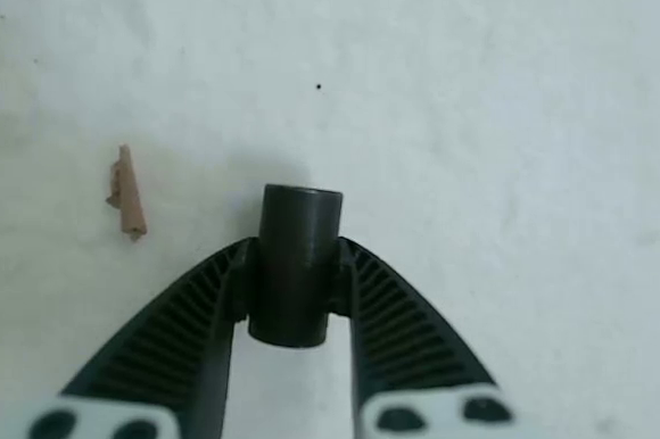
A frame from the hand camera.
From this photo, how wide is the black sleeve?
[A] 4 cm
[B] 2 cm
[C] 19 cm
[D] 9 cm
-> [B]
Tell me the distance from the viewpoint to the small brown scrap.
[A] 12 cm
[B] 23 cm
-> [A]
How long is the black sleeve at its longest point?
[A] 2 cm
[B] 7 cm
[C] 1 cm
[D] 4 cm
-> [D]
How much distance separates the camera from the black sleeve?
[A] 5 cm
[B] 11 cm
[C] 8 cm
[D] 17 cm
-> [B]
